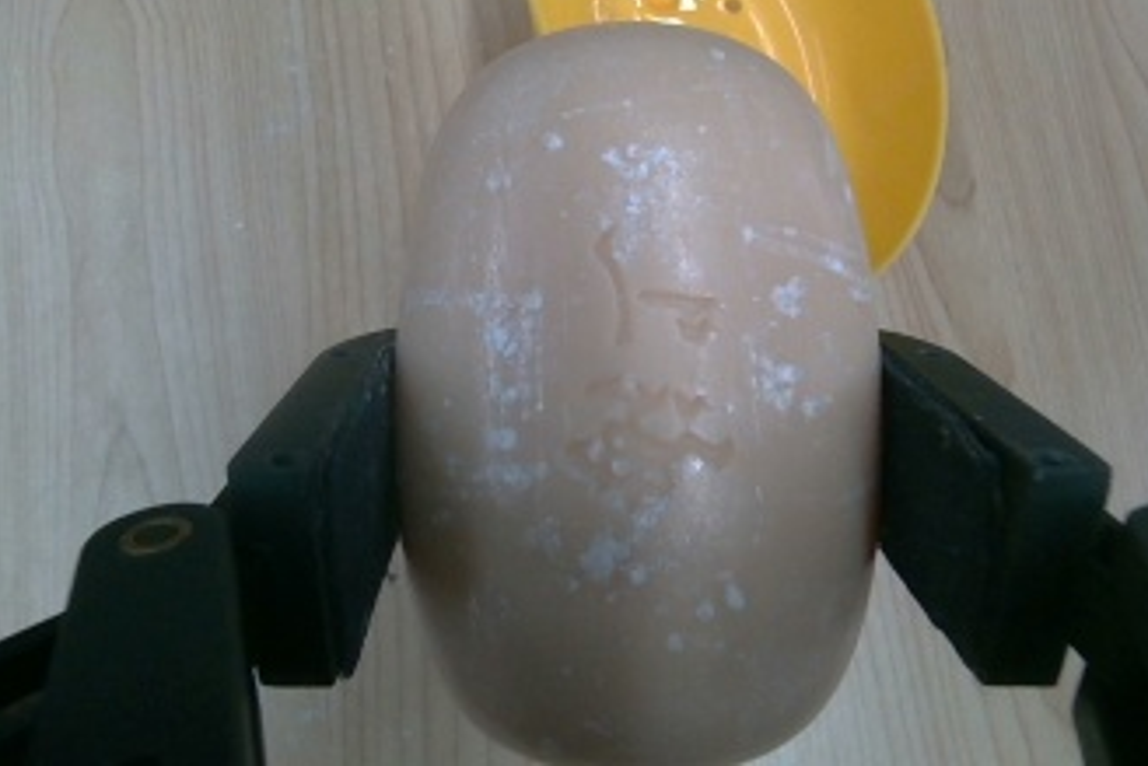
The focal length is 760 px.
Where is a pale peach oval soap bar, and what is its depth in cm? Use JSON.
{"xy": [638, 365], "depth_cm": 7.5}
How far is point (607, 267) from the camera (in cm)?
7.7
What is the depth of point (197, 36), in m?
0.201
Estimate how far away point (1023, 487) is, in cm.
6.7
